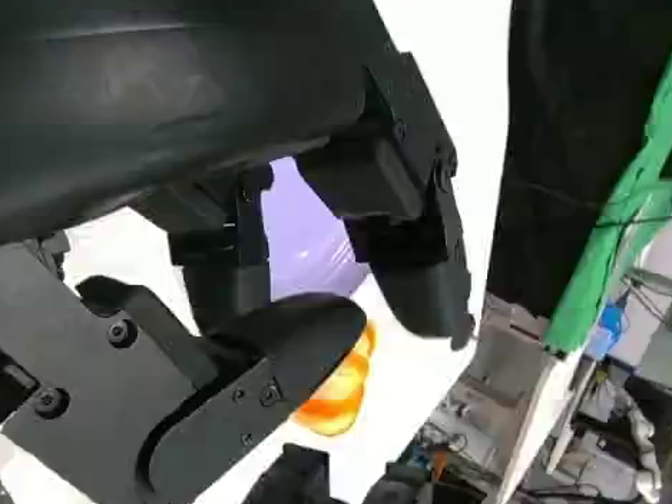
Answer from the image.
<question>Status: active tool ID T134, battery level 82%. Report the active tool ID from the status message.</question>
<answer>The tool ID is T134.</answer>
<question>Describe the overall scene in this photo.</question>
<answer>Black robotic gripper parts fill much of the left side, in front of a bright white surface holding a shiny light purple item and a glossy orange and yellow object. On the right there is black material, a strip of green fabric and a cluttered room with cables and equipment.</answer>
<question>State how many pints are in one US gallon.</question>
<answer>There are 8 pints in one US gallon.</answer>
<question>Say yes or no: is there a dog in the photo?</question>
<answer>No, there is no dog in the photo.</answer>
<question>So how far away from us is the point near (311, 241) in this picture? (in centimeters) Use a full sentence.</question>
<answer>From the viewpoint of this photo, the point near (311, 241) is 39.0 cm away.</answer>
